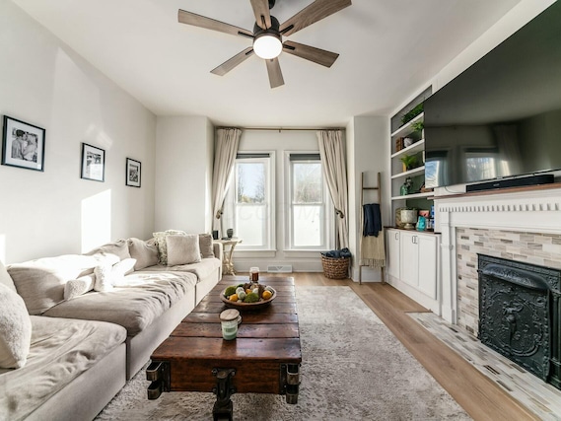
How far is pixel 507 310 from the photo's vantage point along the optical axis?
194 centimetres

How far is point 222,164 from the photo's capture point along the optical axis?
15.2 ft

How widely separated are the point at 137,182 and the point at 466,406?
4.29m

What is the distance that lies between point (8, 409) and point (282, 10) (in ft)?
9.15

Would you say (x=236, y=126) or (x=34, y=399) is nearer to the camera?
(x=34, y=399)

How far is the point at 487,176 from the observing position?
205 cm

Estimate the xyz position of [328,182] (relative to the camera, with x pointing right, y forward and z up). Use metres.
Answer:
(0.92, 4.67, 0.52)

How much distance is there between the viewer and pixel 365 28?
2160 mm

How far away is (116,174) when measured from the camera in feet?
10.8

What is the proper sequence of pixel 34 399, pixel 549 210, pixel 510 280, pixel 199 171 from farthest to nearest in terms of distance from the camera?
pixel 199 171 → pixel 510 280 → pixel 549 210 → pixel 34 399

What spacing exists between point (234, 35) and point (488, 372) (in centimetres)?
311

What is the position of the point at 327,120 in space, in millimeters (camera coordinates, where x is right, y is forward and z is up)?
(854, 4429, 1615)

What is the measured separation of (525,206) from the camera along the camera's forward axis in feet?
5.83

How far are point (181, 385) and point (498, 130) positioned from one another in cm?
280

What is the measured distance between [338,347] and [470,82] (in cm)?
263

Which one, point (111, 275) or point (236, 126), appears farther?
point (236, 126)

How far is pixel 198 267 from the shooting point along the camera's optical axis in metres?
3.08

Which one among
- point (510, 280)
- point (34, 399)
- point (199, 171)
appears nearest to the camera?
point (34, 399)

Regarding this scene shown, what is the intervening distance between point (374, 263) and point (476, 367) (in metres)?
2.26

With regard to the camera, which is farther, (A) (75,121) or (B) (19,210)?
(A) (75,121)

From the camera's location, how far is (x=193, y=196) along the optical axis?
4238 millimetres

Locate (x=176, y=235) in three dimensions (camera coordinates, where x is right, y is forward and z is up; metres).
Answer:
(-1.43, 3.43, -0.34)

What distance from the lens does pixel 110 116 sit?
3.12m
